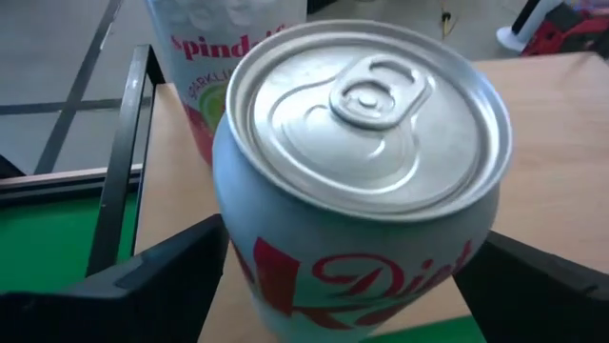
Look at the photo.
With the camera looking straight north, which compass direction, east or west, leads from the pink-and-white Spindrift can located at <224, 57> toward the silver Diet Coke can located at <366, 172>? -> east
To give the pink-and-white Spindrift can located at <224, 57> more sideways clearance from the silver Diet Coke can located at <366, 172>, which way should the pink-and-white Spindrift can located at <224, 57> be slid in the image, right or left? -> left
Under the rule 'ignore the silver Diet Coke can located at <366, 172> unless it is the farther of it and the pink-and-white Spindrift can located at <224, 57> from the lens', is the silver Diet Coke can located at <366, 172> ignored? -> yes
